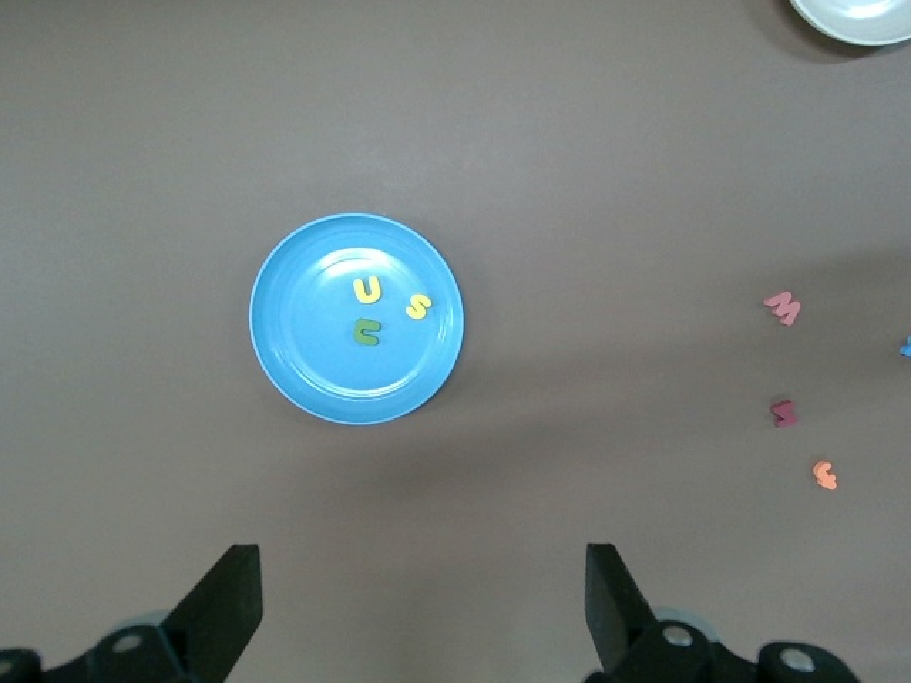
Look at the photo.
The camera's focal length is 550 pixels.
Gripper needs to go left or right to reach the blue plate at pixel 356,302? left
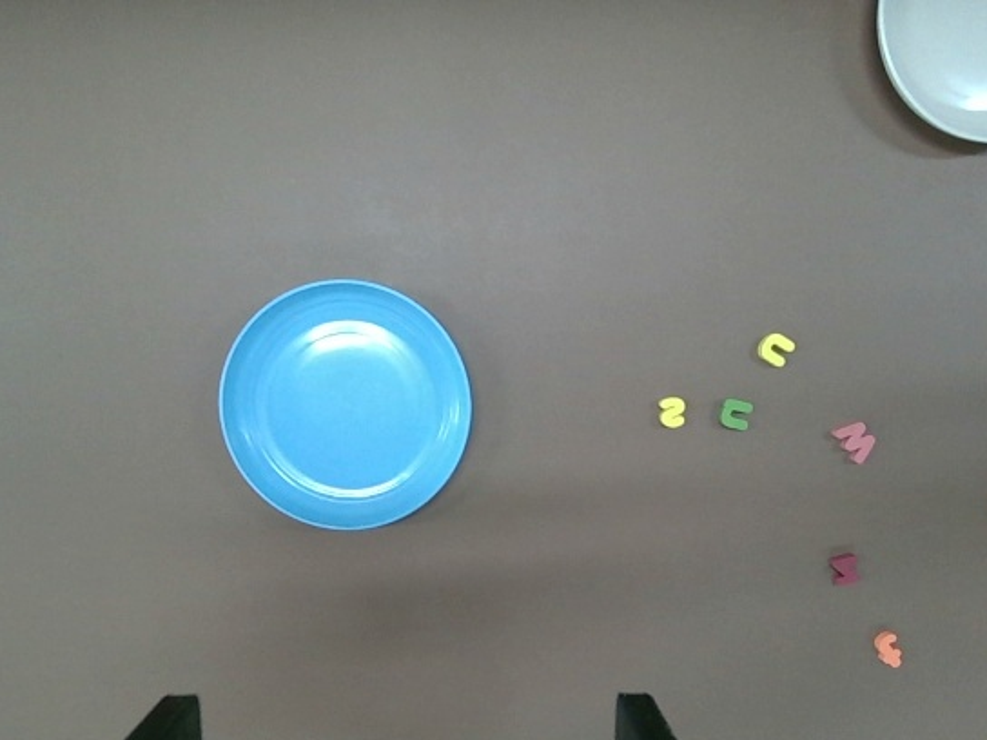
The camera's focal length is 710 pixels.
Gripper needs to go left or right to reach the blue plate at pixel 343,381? left
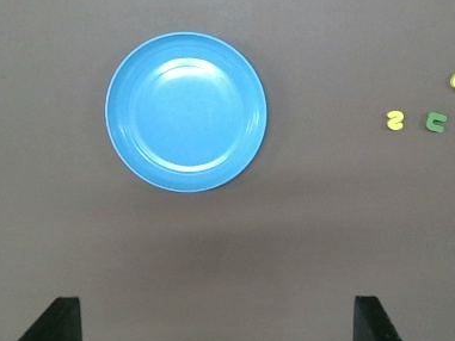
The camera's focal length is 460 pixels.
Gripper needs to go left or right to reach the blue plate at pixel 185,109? left
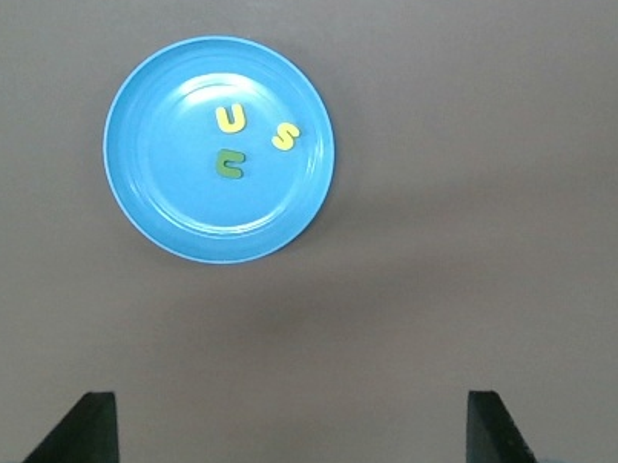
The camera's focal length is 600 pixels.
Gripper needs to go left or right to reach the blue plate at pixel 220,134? left
